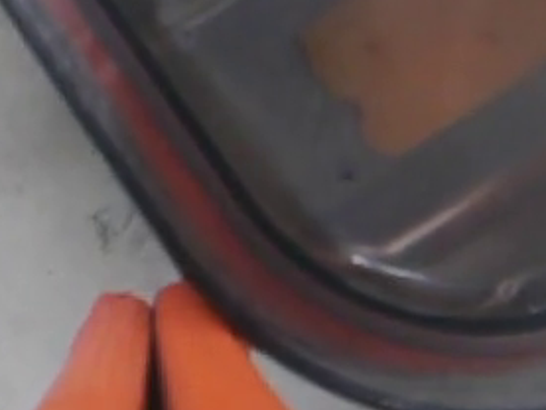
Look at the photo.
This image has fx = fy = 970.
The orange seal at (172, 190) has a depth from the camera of 11.5 centimetres.
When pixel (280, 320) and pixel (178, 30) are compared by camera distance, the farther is pixel (178, 30).
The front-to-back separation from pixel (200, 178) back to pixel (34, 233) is 7.2 centimetres.
